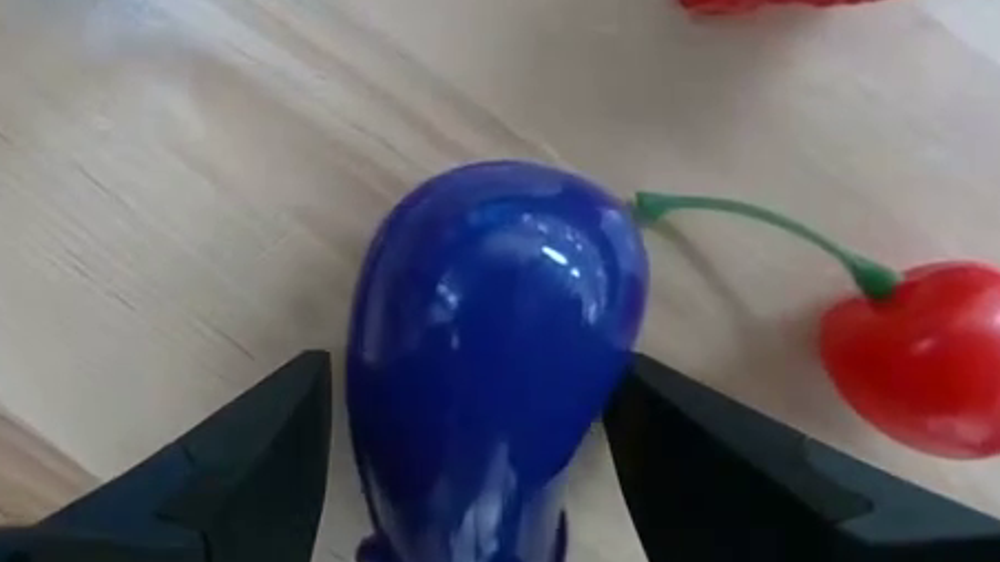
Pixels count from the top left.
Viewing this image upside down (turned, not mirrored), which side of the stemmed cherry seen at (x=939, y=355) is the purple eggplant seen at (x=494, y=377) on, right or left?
right

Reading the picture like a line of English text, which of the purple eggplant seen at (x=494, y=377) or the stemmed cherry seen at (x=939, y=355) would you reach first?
the purple eggplant

